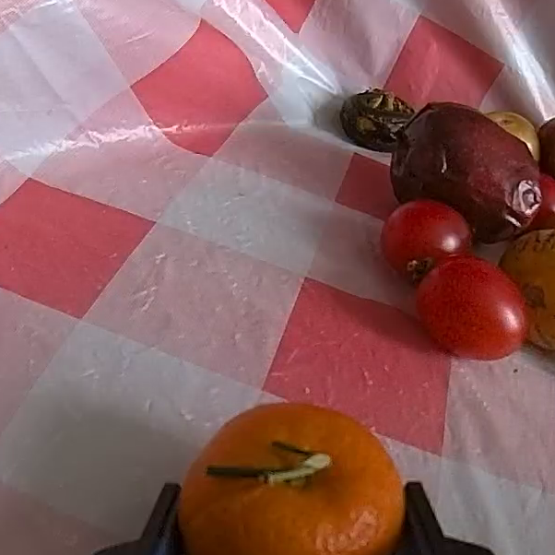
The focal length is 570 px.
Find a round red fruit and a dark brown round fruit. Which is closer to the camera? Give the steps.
Round red fruit: at (469, 304), depth ≈ 17.6 cm
Dark brown round fruit: at (371, 116), depth ≈ 26.9 cm
Depths: 17.6 < 26.9
Answer: round red fruit
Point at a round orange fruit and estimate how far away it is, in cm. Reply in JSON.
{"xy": [289, 500], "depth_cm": 9.2}
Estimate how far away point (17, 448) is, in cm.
12.7
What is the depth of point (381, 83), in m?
0.292
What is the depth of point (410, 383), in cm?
17.8
